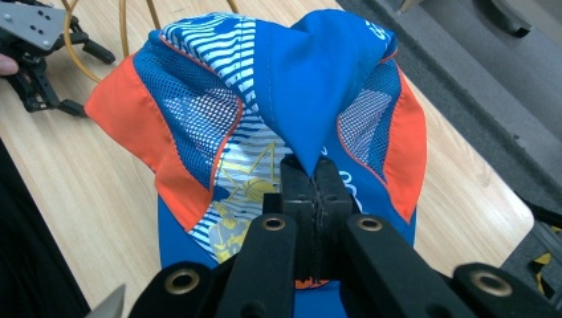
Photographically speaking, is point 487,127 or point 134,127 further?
point 487,127

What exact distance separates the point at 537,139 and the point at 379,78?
5.336 ft

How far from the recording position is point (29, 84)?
35.1 centimetres

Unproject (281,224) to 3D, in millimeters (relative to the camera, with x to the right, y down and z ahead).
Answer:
(0, 16, 72)

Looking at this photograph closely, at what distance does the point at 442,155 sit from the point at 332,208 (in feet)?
1.574

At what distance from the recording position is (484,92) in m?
1.370

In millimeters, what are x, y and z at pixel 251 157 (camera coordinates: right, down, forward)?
(-13, -1, 127)

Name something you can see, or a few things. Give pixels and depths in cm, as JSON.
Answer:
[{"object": "cloth", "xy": [308, 131], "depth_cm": 10.2}]

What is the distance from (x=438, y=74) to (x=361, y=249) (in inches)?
61.05

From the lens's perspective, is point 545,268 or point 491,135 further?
point 491,135

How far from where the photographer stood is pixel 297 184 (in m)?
0.089

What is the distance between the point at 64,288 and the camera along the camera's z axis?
0.349m

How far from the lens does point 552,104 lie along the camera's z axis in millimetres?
1411

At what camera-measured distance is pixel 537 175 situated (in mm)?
1249

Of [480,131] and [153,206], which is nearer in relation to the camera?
[153,206]

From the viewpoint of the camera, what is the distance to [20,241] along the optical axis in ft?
1.211

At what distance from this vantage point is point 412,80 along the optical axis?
1330 mm

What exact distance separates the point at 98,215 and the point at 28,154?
12.9cm
